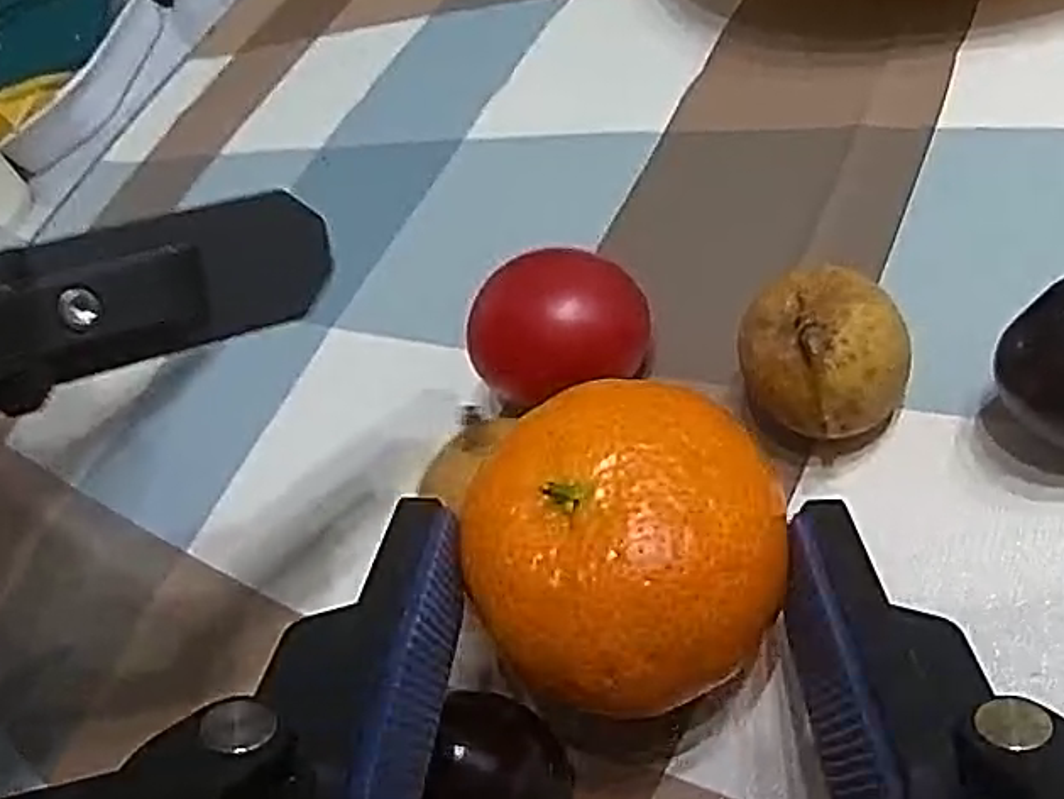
In the image, the brown fruit at (824, 352) is, relative to the red tomato at (559, 317), on the right.
the depth move for the red tomato at (559, 317) to reach the orange at (626, 545), relative to the camera, is closer
The brown fruit at (824, 352), when compared with the orange at (626, 545) in the photo, sits on the right.
Vertical direction in the photo, the brown fruit at (824, 352) to the orange at (626, 545): down.
The answer for where the red tomato at (559, 317) is vertically in the image relative to the orange at (626, 545) is up.
